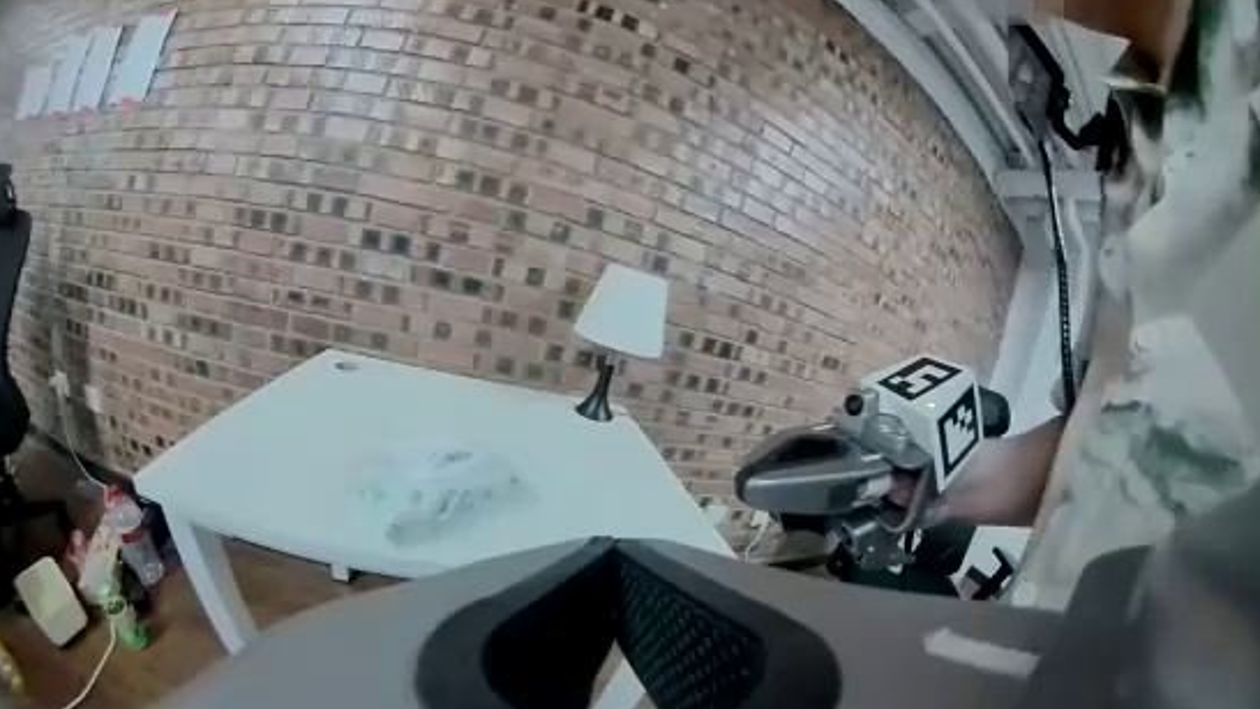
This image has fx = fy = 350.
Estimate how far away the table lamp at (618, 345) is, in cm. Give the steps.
Real size ≈ 17.2 cm
Edges: (576, 332), (652, 357)
Size in the image = √((652 − 576)² + (357 − 332)²) = 80 px
Depth = focal length × real size / size in the image = 350 × 17.2 / 80 = 75.2 cm
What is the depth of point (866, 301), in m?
1.118
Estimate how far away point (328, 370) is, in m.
0.624
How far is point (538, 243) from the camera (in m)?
0.792
